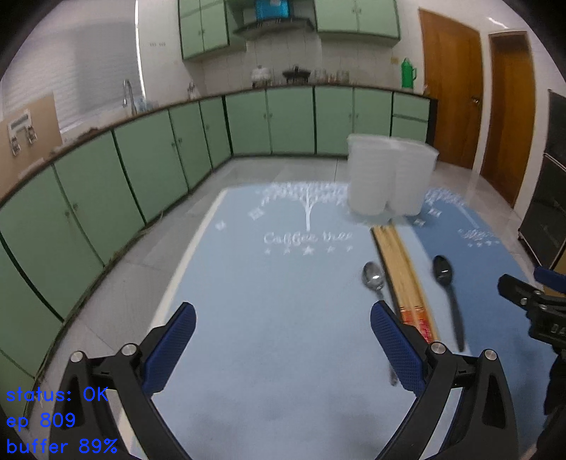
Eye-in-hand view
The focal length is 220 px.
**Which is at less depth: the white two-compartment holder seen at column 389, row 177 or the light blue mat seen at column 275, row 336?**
The light blue mat is the nearer one.

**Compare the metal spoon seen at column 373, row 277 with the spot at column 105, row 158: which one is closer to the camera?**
It's the metal spoon seen at column 373, row 277.

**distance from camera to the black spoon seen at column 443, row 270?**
Approximately 22.4 cm.

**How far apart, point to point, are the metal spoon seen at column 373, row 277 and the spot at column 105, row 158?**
About 138.7 cm, straight-line.

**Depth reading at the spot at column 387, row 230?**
Estimated at 31.1 cm.

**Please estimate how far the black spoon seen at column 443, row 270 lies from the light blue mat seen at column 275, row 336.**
About 22.4 cm.

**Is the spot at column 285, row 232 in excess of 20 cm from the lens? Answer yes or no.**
Yes

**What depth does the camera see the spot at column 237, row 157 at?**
232.4 cm, roughly.

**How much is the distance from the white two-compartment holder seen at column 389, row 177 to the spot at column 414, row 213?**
I get 9.4 cm.

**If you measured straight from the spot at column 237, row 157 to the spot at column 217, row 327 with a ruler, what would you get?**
Looks like 239.6 cm.

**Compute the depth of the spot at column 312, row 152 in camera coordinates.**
206.6 cm, roughly.

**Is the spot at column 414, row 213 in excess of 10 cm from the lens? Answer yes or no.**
Yes

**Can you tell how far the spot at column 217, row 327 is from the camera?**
Its depth is about 21.3 cm.

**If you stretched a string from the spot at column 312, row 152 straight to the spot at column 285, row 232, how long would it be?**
Looks like 196.5 cm.

